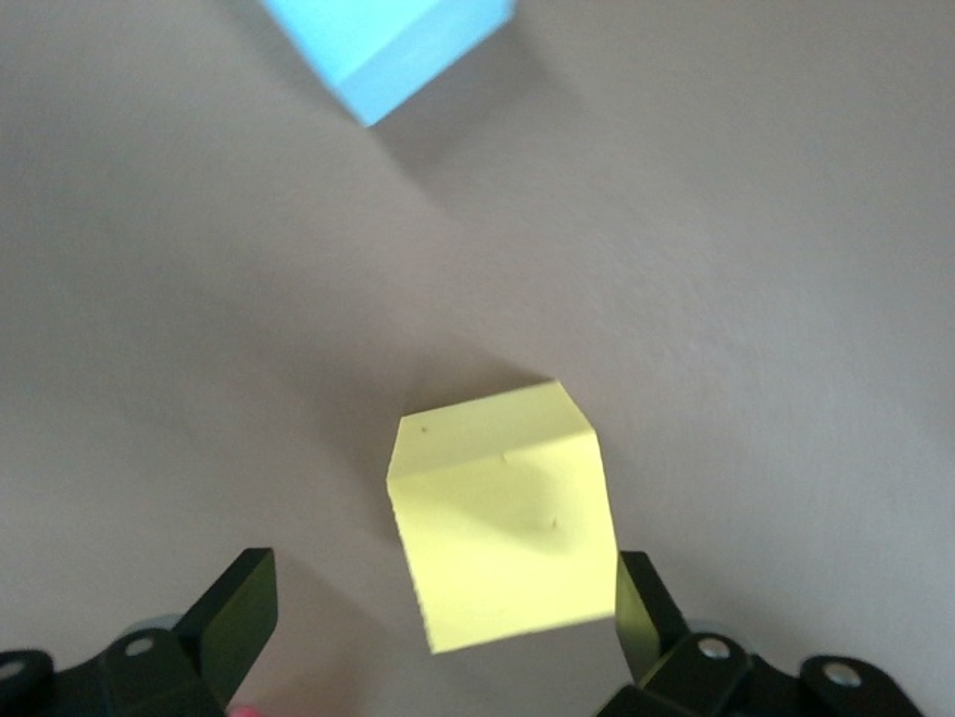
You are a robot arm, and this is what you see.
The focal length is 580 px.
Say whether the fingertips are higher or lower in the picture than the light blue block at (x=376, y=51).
lower
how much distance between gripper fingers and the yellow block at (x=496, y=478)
3.3 centimetres
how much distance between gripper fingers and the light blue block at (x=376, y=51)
14.1 centimetres
